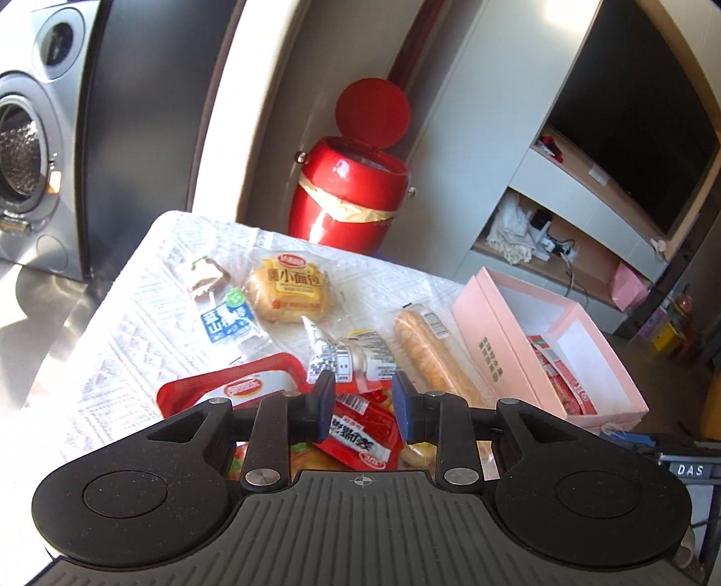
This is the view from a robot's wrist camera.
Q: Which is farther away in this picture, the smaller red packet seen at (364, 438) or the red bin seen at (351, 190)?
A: the red bin
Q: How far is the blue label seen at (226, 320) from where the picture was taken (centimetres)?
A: about 23 centimetres
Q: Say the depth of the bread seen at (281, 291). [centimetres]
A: about 25 centimetres
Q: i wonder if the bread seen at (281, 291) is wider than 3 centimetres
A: yes
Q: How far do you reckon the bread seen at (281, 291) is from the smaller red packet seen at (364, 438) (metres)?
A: about 0.13 metres
